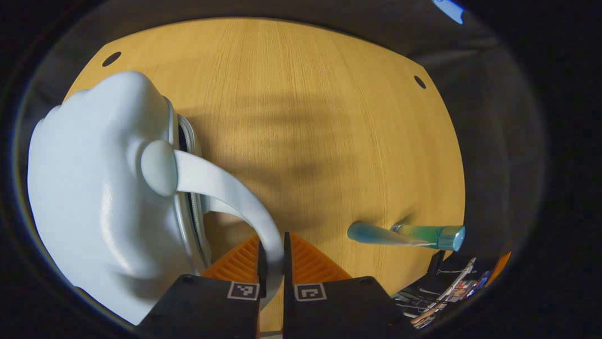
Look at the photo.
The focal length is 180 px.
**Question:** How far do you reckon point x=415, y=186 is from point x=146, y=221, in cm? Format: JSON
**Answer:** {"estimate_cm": 39.4}

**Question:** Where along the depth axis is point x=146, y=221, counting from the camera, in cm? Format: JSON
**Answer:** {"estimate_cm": 7.0}

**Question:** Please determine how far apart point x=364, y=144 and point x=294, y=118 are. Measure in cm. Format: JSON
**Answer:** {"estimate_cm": 12.2}

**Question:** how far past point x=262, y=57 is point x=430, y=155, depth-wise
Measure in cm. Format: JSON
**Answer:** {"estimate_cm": 9.3}

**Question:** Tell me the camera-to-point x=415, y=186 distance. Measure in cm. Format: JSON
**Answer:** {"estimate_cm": 30.5}

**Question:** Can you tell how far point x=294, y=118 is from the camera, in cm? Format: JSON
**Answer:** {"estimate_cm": 24.5}

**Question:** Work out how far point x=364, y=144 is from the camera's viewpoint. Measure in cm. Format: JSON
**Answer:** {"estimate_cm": 27.7}

